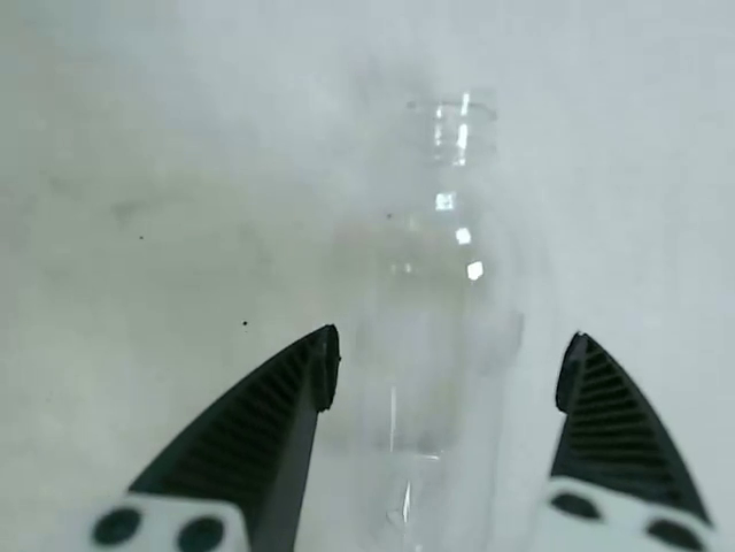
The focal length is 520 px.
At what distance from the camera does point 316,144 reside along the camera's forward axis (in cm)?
13.3

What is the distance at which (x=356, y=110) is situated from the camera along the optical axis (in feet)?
0.428

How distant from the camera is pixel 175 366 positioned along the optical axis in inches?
6.14

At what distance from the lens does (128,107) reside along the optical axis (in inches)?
5.10

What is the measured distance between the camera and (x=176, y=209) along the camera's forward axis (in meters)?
0.139

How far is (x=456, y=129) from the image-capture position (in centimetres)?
13.1

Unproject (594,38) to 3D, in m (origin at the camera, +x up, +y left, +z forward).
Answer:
(0.055, -0.055, 0.124)

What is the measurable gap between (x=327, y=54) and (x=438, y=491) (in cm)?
13.6

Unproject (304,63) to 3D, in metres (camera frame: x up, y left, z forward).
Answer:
(0.050, 0.014, 0.127)

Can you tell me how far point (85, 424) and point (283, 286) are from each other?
81mm

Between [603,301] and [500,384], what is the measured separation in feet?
0.124

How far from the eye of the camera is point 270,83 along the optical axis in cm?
12.8

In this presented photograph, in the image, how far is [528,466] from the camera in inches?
6.58

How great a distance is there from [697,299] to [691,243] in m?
0.017

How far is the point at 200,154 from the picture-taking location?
5.27 inches

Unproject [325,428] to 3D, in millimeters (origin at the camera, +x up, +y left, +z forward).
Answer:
(-50, 11, 164)

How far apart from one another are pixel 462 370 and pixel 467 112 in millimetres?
74

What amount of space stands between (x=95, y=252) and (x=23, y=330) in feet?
0.119
